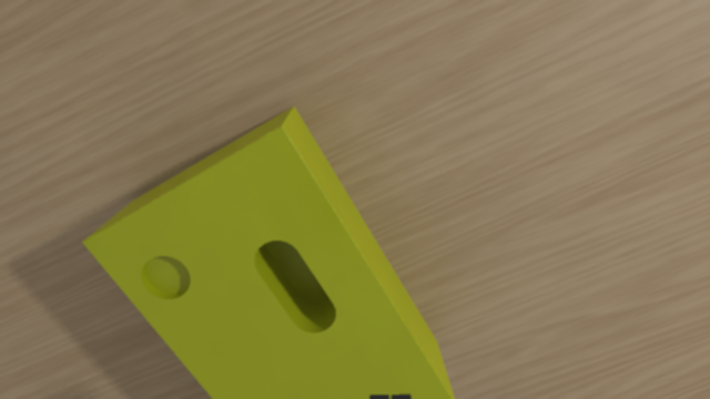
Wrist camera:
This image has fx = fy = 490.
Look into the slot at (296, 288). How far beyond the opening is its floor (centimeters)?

2.6 cm

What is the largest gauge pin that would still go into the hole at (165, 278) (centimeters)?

2.1 cm

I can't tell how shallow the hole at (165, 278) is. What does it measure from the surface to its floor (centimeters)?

0.5 cm

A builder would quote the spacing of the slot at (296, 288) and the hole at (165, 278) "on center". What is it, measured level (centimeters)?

5.7 cm

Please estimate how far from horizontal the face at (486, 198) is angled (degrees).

0 deg

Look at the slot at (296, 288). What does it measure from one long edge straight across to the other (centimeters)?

2.1 cm

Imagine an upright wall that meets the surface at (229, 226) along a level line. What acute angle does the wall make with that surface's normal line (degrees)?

0 deg

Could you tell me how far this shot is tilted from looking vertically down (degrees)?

19 deg

